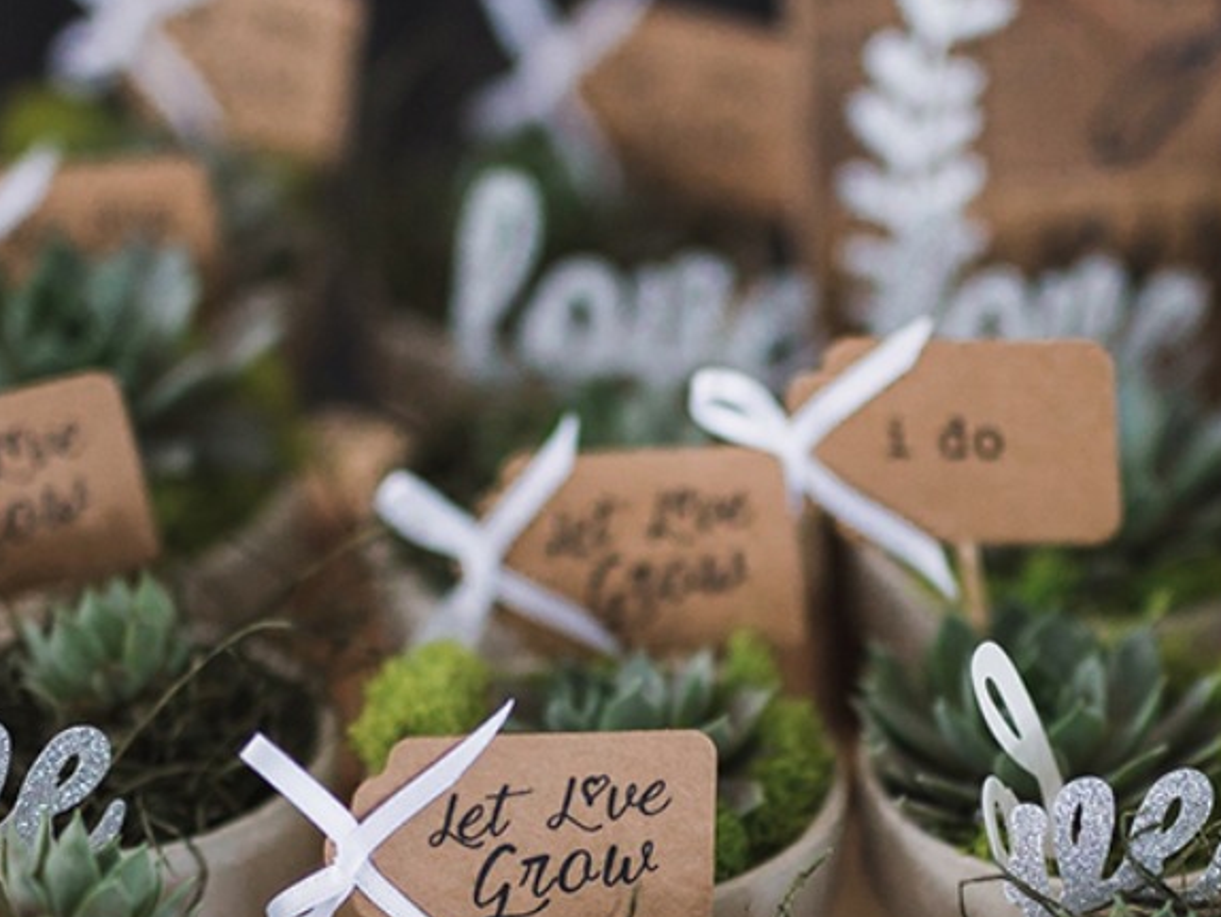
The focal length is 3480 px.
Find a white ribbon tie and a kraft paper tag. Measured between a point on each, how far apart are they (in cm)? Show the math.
White ribbon tie: at (362, 841), depth ~ 45.4 cm
Kraft paper tag: at (558, 841), depth ~ 46.1 cm
Difference in the image plane ~ 2.5 cm
Depth difference = 46.1 - 45.4 = 0.7 cm
Total distance = sqrt(difference in the image plane**2 + depth difference**2) = sqrt(2.5**2 + 0.7**2) = 2.6 cm
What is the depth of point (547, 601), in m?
0.54
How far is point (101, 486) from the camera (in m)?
0.55
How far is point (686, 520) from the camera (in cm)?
54.0
